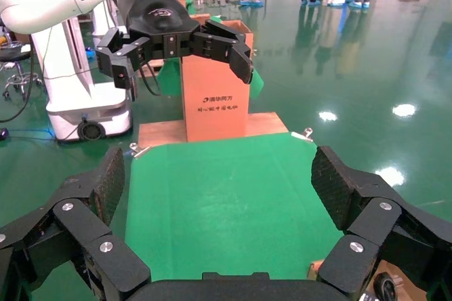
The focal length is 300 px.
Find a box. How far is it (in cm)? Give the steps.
Position in the image: (216, 92)
Edges: (183, 99), (249, 94)
Size in pixels = sqrt((249 - 183)^2 + (99 - 94)^2) = 66 px
Actual size ≈ 38.5 cm
Depth = focal length * actual size / size in pixels = 300 * 38.5 / 66 = 175.0 cm
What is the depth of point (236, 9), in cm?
503.1
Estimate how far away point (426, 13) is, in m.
4.290
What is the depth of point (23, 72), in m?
3.156
